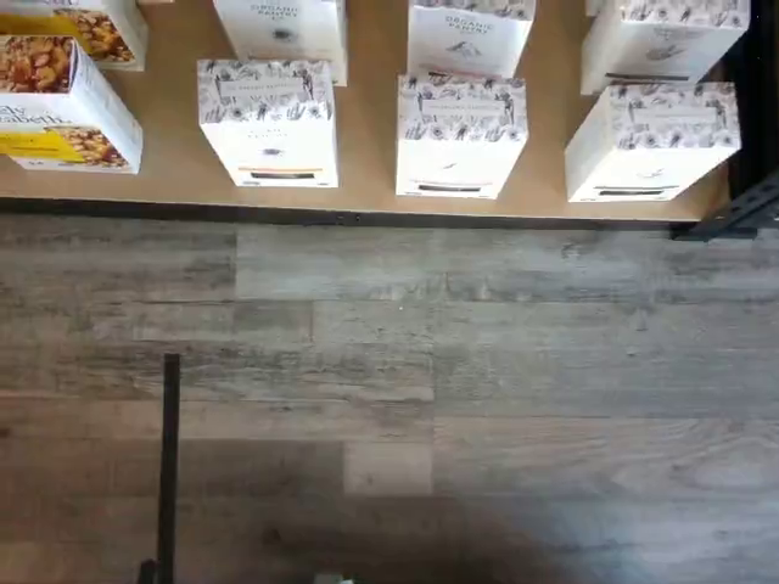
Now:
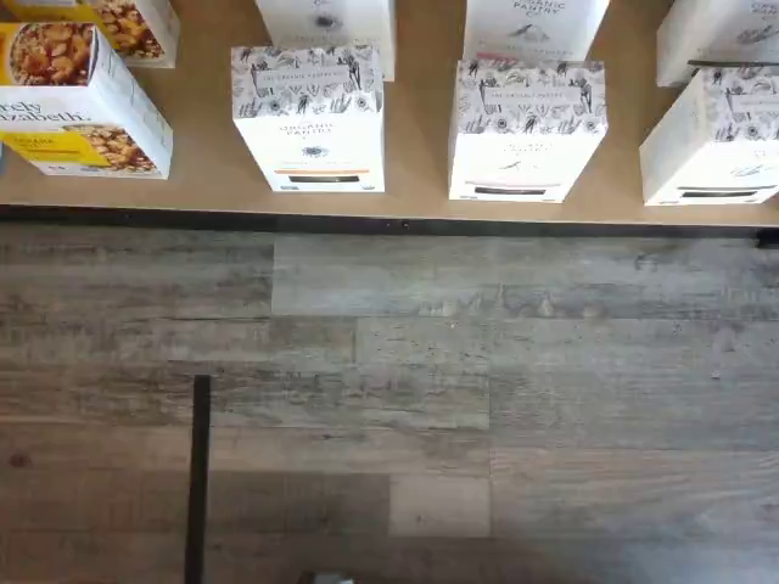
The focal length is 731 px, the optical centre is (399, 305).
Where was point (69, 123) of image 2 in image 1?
[50, 125]
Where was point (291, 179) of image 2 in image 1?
[253, 175]
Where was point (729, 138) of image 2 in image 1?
[631, 146]
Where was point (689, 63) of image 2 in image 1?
[607, 76]
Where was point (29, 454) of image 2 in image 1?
[12, 426]
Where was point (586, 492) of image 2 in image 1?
[517, 455]
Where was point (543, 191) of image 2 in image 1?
[478, 189]
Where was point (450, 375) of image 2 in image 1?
[398, 353]
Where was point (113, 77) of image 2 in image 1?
[91, 84]
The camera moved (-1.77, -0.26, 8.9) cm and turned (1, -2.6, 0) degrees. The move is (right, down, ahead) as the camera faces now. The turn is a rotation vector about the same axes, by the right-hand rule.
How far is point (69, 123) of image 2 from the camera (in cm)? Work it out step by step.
In image 1: (50, 125)
Lens distortion: small
With the camera's turn undone = (50, 125) rotated by (-1, 2.6, 0) degrees = (91, 142)
Disparity in x = 91 - 69 = 22 px
Pixels from centre = 91 - 399 = -308 px
Depth = (focal length * move right - pixels from centre * move ahead) / disparity = (731 * (-1.77) - (-308) * 8.9) / 22 = (-1293.87 - (-2741.2)) / 22 = 1447.33 / 22 = 65.8 cm
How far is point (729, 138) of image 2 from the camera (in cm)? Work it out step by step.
In image 1: (631, 146)
Lens distortion: small
With the camera's turn undone = (631, 146) rotated by (-1, 2.6, 0) degrees = (667, 157)
Disparity in x = 667 - 729 = -62 px
Pixels from centre = 667 - 399 = 268 px
Depth = (focal length * move right - pixels from centre * move ahead) / disparity = (731 * (-1.77) - 268 * 8.9) / (-62) = (-1293.87 - 2385.2) / (-62) = -3679.07 / (-62) = 59.3 cm
